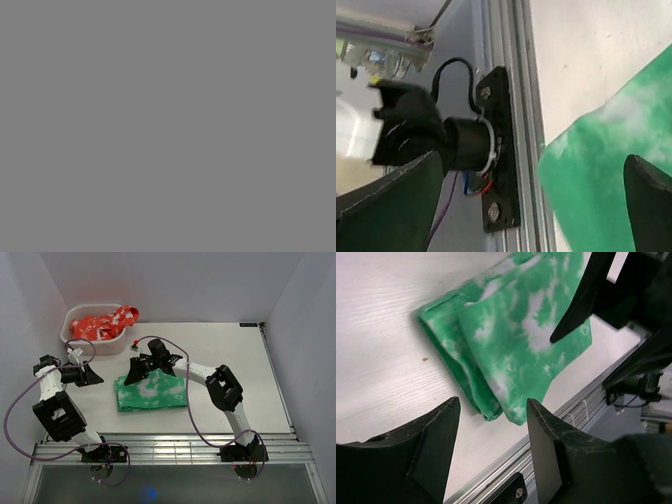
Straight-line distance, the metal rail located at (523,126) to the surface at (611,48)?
Best guess: 14.7cm.
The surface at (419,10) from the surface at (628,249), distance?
They're about 60.3cm apart.
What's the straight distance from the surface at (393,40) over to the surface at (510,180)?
About 42.0cm, straight-line.
